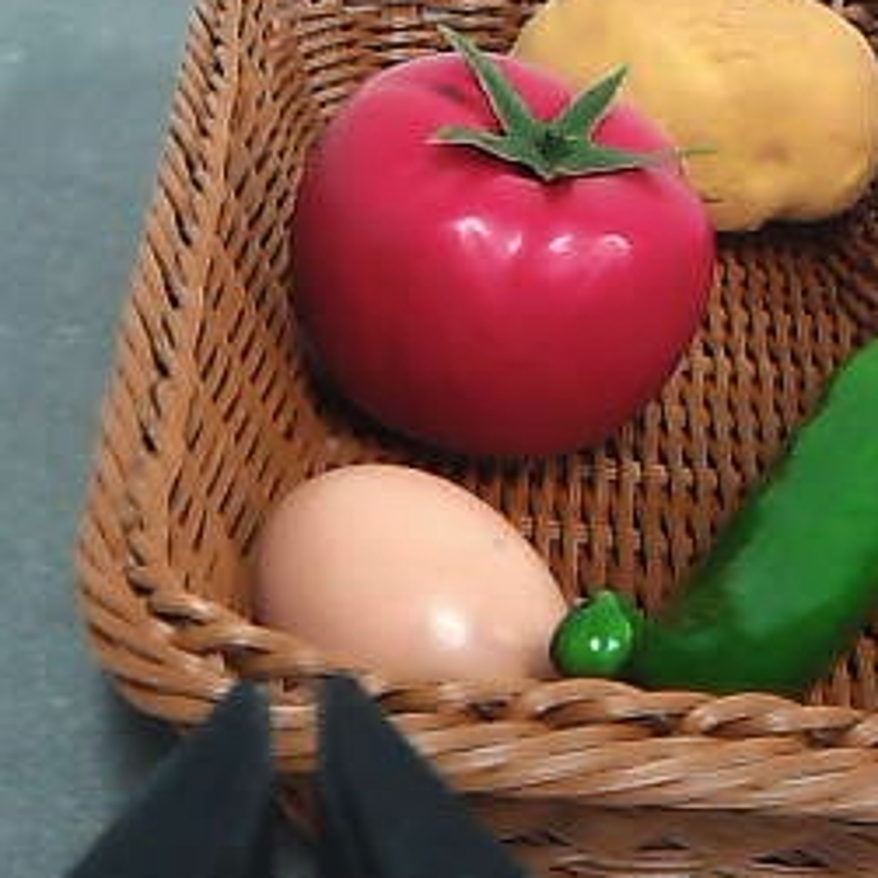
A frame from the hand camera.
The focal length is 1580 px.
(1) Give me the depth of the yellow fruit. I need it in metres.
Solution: 0.38 m
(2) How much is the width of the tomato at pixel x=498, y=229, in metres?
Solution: 0.08 m
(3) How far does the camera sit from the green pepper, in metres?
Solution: 0.27 m
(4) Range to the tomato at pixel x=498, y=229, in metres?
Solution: 0.29 m
